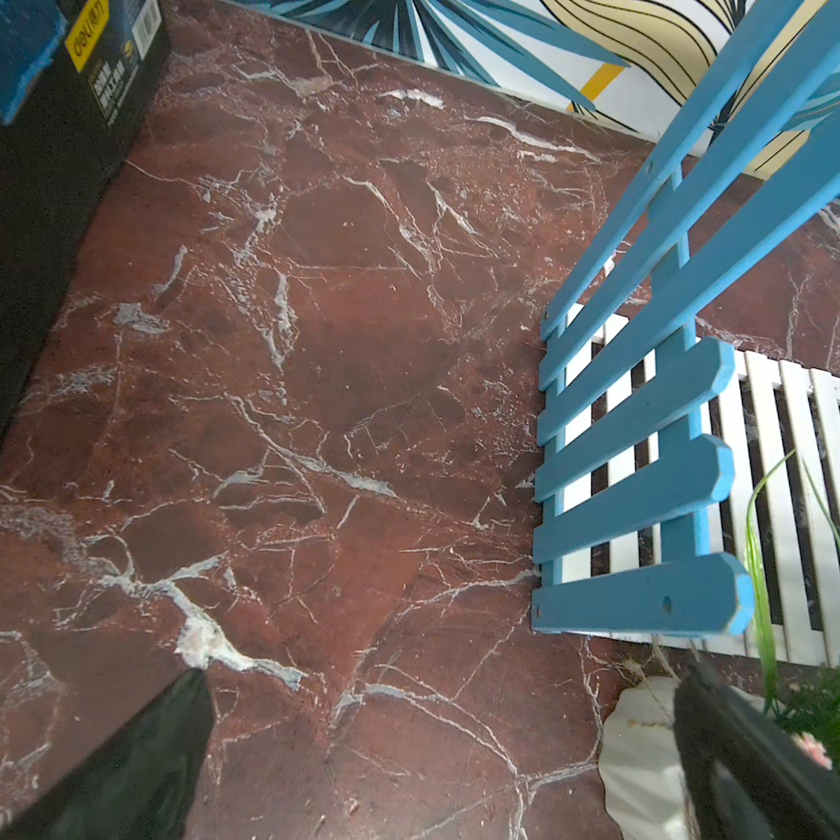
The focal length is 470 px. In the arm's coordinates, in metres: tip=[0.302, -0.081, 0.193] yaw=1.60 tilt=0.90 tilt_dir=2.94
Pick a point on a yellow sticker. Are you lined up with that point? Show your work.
Yellow sticker: pixel (82, 36)
Spot straight below the gripper: (351, 649)
Error right in the image ≈ -0.175 m
Error up in the image ≈ 0.288 m
Image right, in the arm's axes = (cos(yaw), sin(yaw)) = (cos(1.60), sin(1.60)) = (-0.029, 1.000)
Image up, in the arm's axes = (-sin(yaw), cos(yaw)) = (-1.000, -0.029)
Move = error right · image right + error up · image up = -0.175 · (-0.029, 1.000) + 0.288 · (-1.000, -0.029) = (-0.283, -0.183) m
New position = tip + move = (0.302, -0.081) + (-0.283, -0.183) = (0.019, -0.264) m
Length of the move = √((-0.283)² + (-0.183)²) = 0.337 m
Lined up (within 0.02 m)? 0.337 ≥ 0.02, so no
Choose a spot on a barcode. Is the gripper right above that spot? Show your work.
Barcode: pixel (148, 33)
Spot straight below the gripper: (351, 649)
Error right in the image ≈ -0.168 m
Error up in the image ≈ 0.358 m
Image right, in the arm's axes = (cos(yaw), sin(yaw)) = (cos(1.60), sin(1.60)) = (-0.029, 1.000)
Image up, in the arm's axes = (-sin(yaw), cos(yaw)) = (-1.000, -0.029)
Move = error right · image right + error up · image up = -0.168 · (-0.029, 1.000) + 0.358 · (-1.000, -0.029) = (-0.353, -0.178) m
New position = tip + move = (0.302, -0.081) + (-0.353, -0.178) = (-0.051, -0.259) m
Length of the move = √((-0.353)² + (-0.178)²) = 0.395 m
Lined up (within 0.02 m)? 0.395 ≥ 0.02, so no
